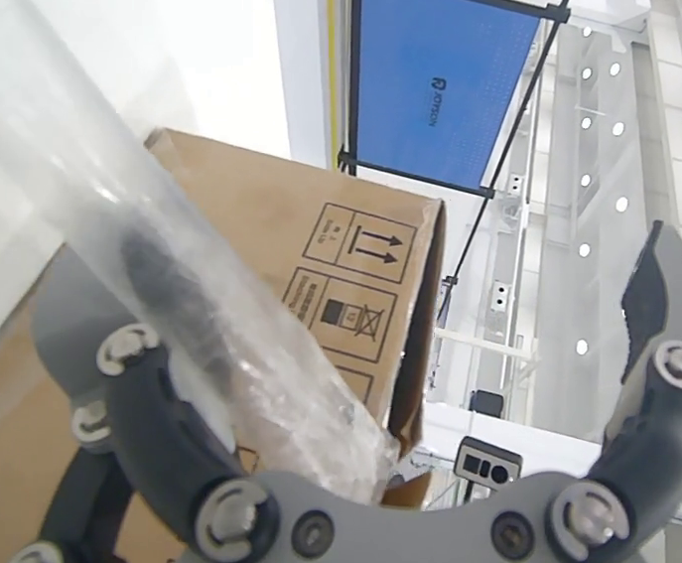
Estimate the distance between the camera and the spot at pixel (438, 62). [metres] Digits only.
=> 2.53
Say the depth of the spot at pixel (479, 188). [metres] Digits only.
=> 3.38
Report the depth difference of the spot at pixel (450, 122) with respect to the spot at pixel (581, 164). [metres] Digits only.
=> -4.64
